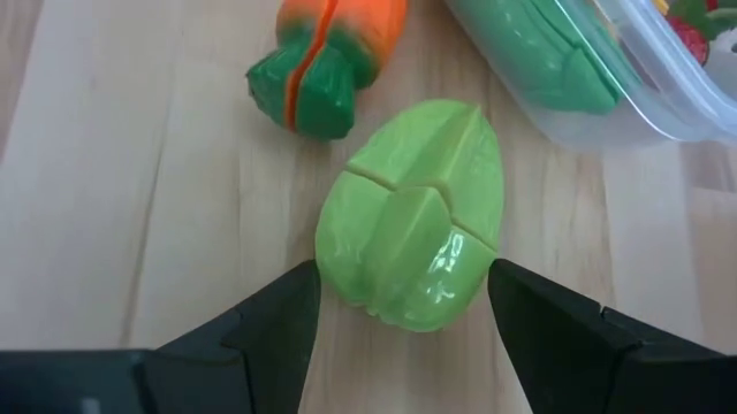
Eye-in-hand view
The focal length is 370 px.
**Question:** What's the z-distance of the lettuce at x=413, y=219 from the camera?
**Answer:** roughly 9.7 centimeters

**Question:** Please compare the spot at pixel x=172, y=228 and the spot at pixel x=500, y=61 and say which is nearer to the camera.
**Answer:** the spot at pixel x=172, y=228

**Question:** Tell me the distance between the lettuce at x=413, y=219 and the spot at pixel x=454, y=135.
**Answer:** roughly 3.2 centimeters

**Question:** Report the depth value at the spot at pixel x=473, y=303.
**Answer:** roughly 13.8 centimeters

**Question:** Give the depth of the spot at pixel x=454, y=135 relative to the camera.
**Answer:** roughly 11.2 centimeters

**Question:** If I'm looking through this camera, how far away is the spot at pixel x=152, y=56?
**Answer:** roughly 13.0 centimeters

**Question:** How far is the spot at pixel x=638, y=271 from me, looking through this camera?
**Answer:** roughly 15.8 centimeters

